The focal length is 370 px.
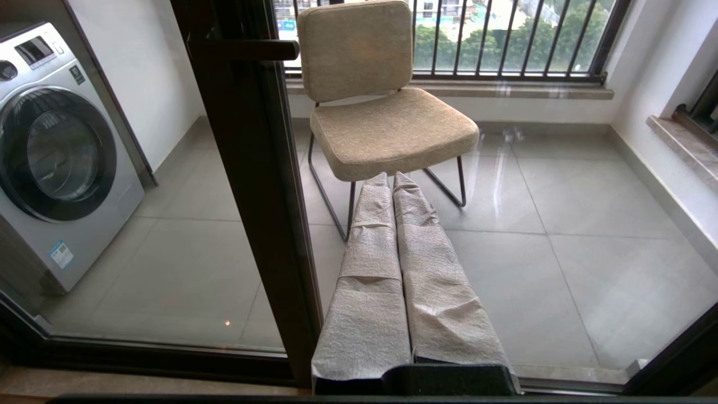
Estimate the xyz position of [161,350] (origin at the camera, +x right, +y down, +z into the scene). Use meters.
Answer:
(-0.599, 0.422, 1.105)

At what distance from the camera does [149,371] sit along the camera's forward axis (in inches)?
44.01

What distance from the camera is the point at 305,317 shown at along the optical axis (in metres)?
0.786

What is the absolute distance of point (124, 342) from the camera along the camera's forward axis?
1.136 metres

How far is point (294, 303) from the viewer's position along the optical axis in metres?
0.754

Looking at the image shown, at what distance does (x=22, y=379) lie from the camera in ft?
3.659

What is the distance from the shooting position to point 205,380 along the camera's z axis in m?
1.103

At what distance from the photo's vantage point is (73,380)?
43.65 inches

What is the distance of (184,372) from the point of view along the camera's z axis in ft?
3.654

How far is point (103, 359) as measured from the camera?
1138mm
